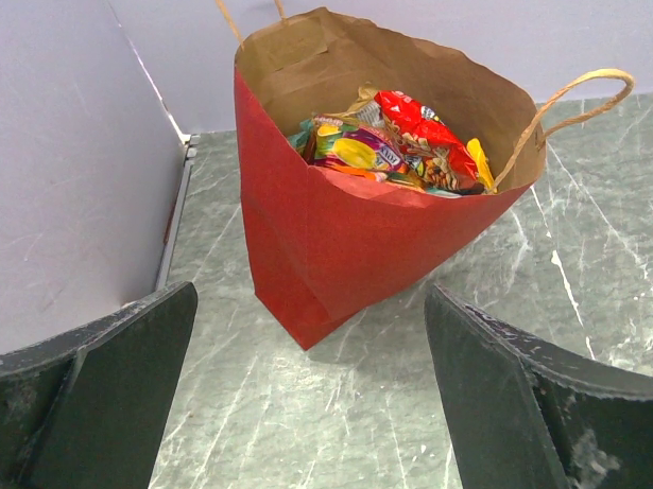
more remote of pixel <330, 226> and pixel <83, 422> = pixel <330, 226>
depth to pixel <261, 93> (cm) = 47.9
pixel <486, 411> range from camera (cm) = 9.7
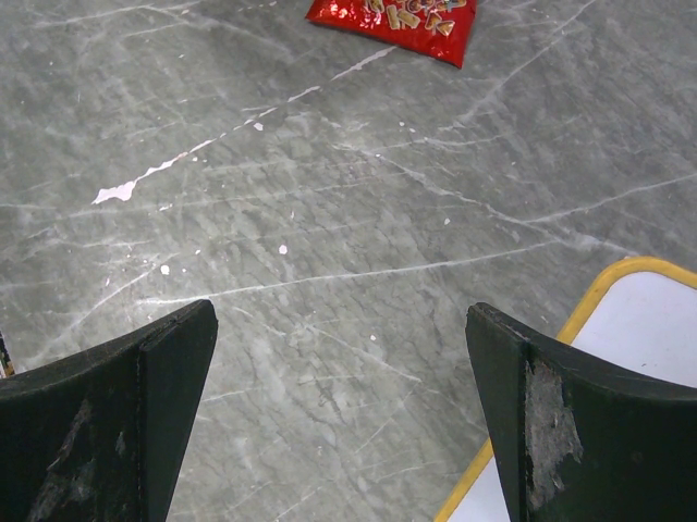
more remote of pixel <558, 92> and pixel <557, 408> = pixel <558, 92>
depth to pixel <640, 433> (cm) = 6.2
pixel <65, 96> range from camera (cm) = 38.0
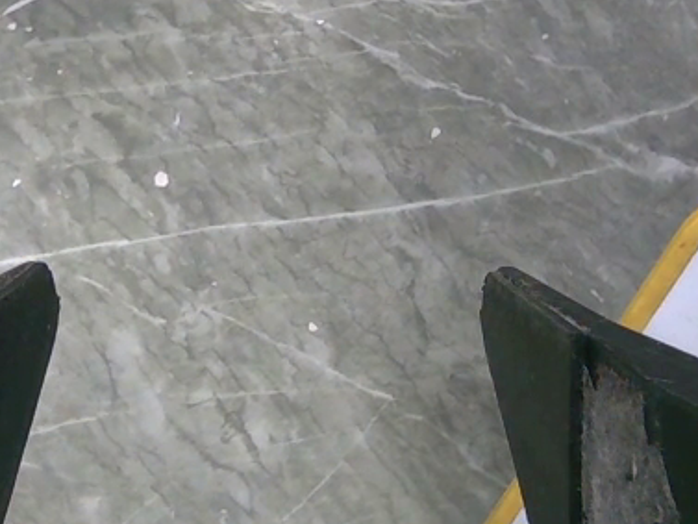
more remote of pixel <41, 323> and pixel <534, 124> = pixel <534, 124>
depth to pixel <663, 87> (cm) = 35.7
pixel <378, 404> range from camera (cm) = 32.6
